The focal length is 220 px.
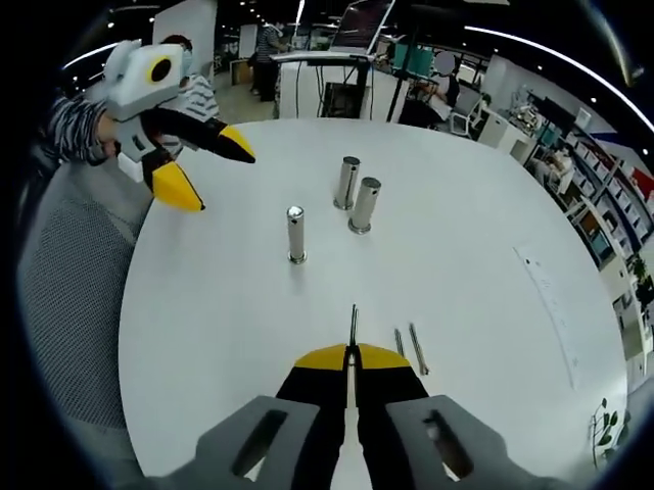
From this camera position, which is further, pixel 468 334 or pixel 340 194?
pixel 340 194

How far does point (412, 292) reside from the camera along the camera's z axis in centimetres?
21.1

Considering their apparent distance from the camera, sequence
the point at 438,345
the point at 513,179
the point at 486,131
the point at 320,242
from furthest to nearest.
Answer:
the point at 486,131 > the point at 513,179 > the point at 320,242 > the point at 438,345

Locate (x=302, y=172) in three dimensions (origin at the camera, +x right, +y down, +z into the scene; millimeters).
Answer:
(-55, -119, 309)

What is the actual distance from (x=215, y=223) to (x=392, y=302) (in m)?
0.220

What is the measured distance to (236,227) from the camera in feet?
0.753

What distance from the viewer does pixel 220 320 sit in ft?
0.542

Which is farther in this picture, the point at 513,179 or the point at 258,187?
the point at 513,179

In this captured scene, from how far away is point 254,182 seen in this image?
0.282m

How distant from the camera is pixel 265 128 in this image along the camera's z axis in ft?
1.314

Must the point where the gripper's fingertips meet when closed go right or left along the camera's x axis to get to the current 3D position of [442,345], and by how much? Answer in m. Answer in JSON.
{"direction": "right", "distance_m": 0.096}

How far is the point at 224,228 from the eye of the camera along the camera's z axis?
0.743ft

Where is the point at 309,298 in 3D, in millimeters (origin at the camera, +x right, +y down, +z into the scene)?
(-28, 44, 193)

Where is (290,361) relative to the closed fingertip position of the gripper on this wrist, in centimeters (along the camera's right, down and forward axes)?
(-4.4, 2.9, 3.1)

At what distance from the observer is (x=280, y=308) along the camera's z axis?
0.600 ft

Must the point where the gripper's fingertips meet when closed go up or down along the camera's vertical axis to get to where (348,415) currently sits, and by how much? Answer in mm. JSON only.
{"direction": "down", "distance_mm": 69}

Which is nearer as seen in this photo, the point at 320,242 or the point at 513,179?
the point at 320,242

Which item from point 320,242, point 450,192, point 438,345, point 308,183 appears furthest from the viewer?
point 450,192

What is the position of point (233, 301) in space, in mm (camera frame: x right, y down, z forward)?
(-97, 47, 178)

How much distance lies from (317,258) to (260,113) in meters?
3.017

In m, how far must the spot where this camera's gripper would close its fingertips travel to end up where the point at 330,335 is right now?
0.052

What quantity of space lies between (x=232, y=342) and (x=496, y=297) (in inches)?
11.81

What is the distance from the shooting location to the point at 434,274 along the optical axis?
230 millimetres

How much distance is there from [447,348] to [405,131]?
530 mm

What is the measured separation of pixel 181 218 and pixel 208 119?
0.136 meters

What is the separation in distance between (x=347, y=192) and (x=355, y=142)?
8.29 inches

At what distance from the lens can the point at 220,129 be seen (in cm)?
15.9
